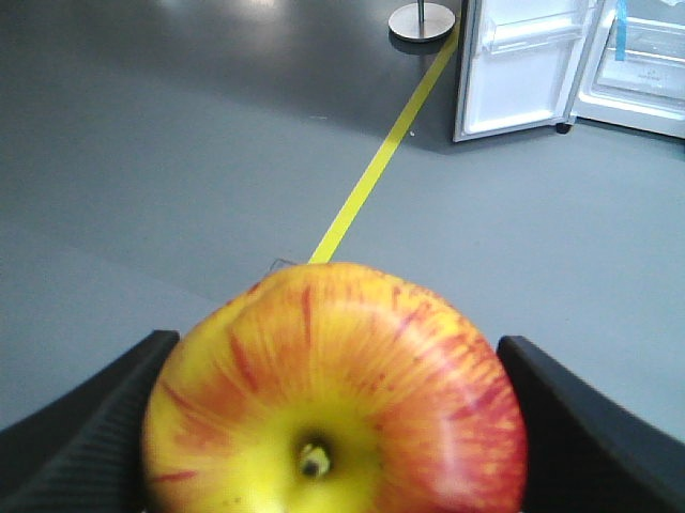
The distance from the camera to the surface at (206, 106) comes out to 6.8 ft.
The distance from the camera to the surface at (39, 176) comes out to 6.3 ft.
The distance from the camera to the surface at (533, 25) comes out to 4.6 ft.
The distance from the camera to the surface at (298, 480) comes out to 0.3 ft.
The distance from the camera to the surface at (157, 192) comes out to 5.9 ft.
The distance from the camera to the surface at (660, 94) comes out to 5.4 ft.
